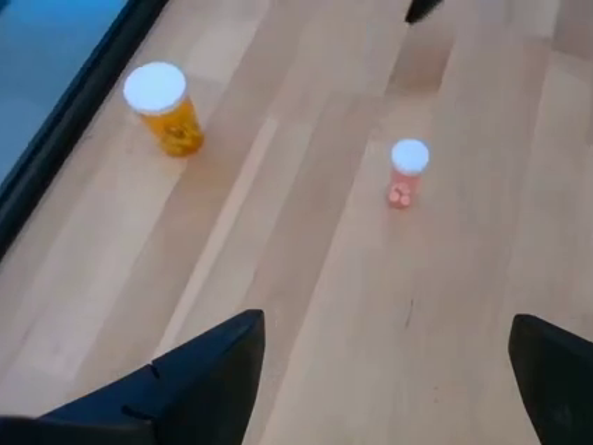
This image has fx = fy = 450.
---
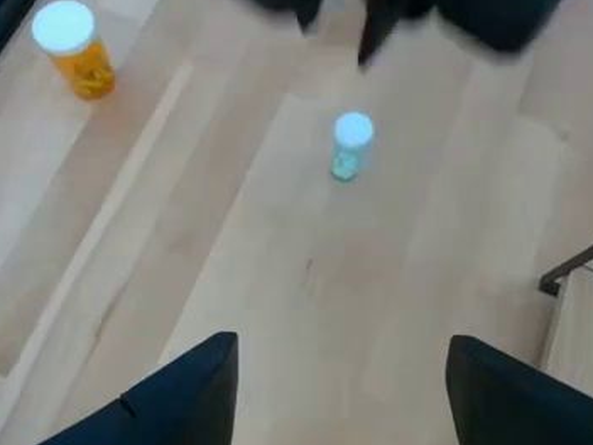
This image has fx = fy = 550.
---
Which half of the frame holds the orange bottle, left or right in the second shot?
left

